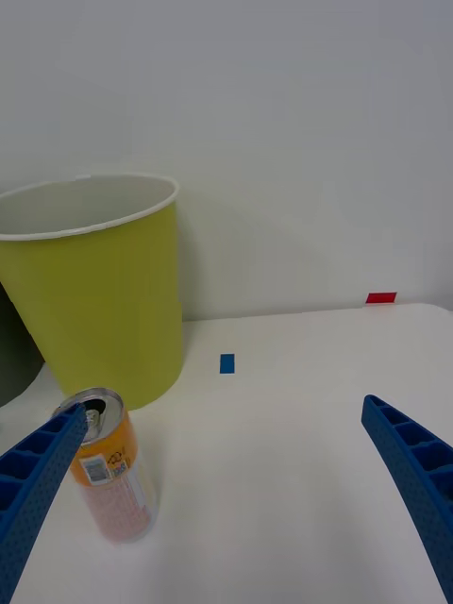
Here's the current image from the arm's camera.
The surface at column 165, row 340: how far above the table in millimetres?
70 mm
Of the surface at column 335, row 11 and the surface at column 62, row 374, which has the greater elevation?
The surface at column 335, row 11
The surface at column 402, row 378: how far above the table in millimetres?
0 mm
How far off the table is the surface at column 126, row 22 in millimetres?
377 mm
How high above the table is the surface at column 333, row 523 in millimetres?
0 mm
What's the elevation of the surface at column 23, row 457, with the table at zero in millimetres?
233 mm
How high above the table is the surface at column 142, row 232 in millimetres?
210 mm
